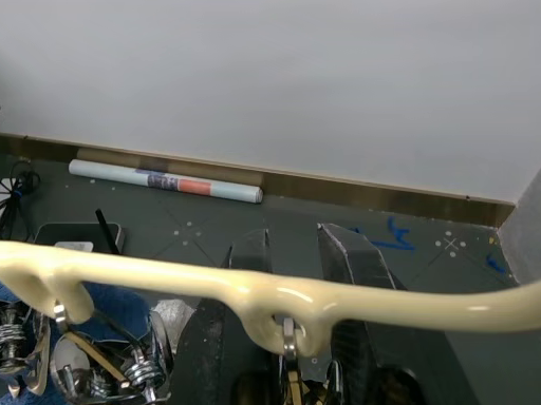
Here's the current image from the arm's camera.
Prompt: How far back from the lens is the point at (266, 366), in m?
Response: 0.061

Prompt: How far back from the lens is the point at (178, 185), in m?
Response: 1.182

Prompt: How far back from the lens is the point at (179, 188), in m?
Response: 1.184

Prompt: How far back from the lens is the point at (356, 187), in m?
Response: 1.086

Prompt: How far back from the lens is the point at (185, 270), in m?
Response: 0.066

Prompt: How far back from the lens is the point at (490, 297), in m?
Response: 0.070

